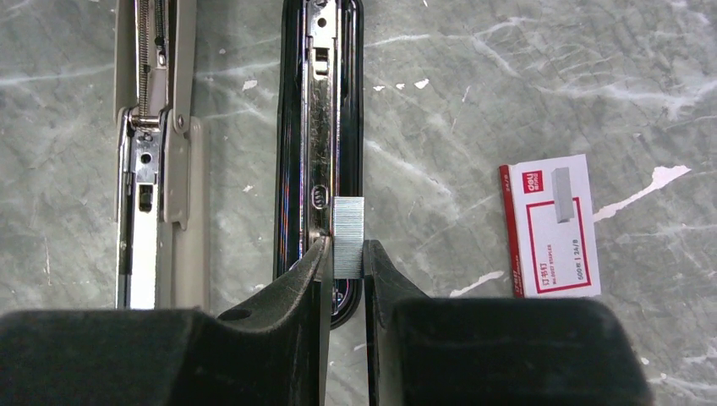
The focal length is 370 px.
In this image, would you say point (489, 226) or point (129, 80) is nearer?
point (129, 80)

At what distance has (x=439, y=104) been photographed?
179 millimetres

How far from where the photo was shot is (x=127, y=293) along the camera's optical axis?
144mm

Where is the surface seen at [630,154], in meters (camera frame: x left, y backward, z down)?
(-0.137, -0.187, -0.024)

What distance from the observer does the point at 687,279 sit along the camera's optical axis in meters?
0.19

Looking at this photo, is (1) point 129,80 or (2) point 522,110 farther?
(2) point 522,110

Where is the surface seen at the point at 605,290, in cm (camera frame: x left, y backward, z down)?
(-12.4, -18.7, 4.6)

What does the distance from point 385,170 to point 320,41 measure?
6.4cm

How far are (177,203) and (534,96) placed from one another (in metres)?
0.17

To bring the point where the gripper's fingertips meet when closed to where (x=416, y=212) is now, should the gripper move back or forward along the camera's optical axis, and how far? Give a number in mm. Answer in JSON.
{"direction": "forward", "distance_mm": 30}

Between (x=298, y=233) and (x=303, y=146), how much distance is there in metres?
0.04

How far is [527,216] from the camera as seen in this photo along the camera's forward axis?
0.565 feet

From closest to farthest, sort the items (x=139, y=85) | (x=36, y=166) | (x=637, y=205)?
(x=139, y=85) → (x=36, y=166) → (x=637, y=205)

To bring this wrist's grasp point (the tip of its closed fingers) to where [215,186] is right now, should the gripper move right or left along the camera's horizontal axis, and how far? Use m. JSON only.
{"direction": "left", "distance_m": 0.065}

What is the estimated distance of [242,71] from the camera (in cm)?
17.2

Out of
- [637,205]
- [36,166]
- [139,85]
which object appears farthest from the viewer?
[637,205]

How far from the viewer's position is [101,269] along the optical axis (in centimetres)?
16.9

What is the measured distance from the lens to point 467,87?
0.18m

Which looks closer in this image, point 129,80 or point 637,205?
point 129,80

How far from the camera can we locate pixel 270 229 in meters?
0.17

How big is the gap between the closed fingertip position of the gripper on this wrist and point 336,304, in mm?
25

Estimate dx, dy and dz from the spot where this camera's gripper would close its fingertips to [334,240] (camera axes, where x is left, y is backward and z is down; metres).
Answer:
(0.006, 0.004, -0.003)

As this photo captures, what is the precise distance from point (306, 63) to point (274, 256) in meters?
0.09

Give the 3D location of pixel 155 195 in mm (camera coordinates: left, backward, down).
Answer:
(84, -145, -2)

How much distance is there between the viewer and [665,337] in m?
0.19

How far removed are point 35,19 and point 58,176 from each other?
7.1cm

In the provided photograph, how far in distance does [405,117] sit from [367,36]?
1.68 inches
